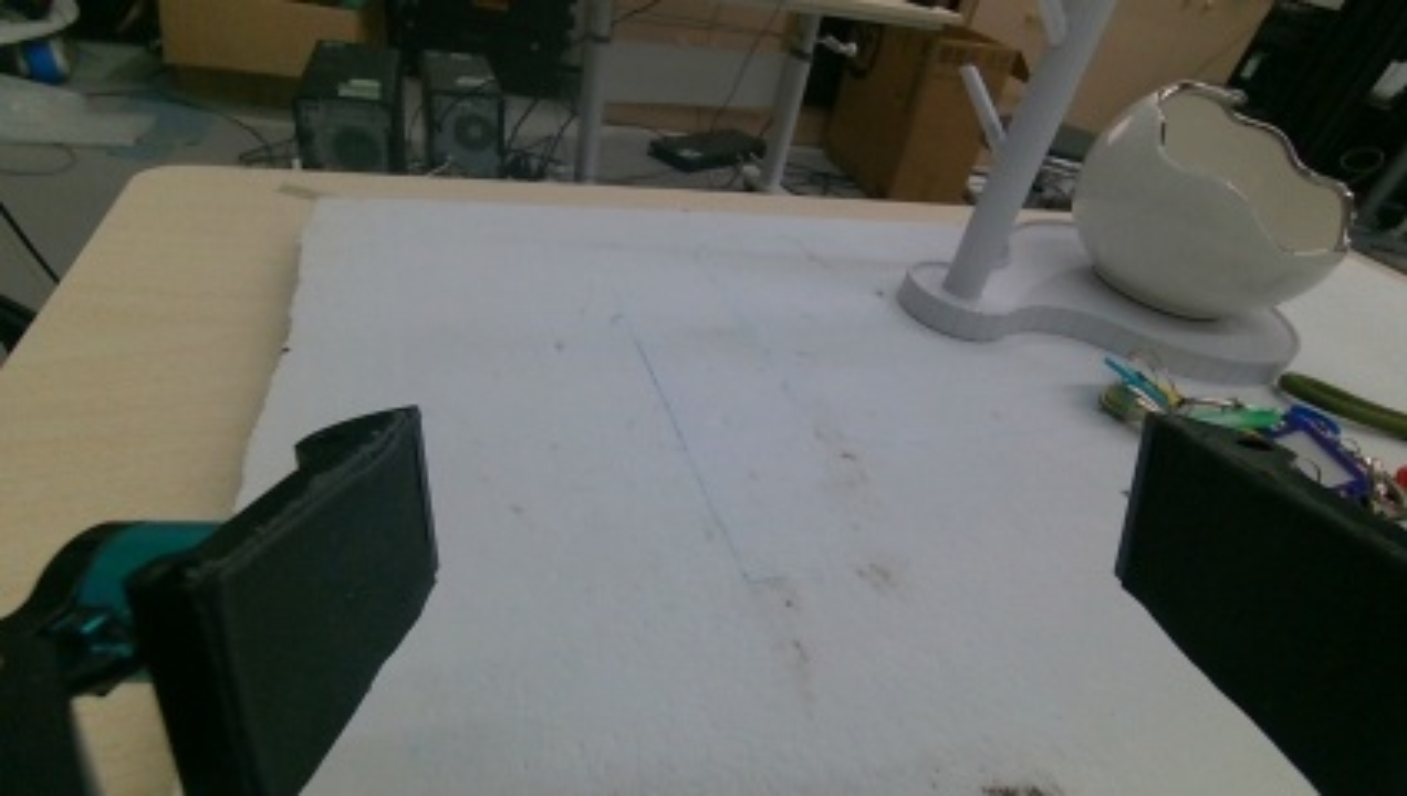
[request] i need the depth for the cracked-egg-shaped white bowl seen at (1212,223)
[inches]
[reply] 13.6
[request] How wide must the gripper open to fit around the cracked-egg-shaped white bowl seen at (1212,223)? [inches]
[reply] 4.8
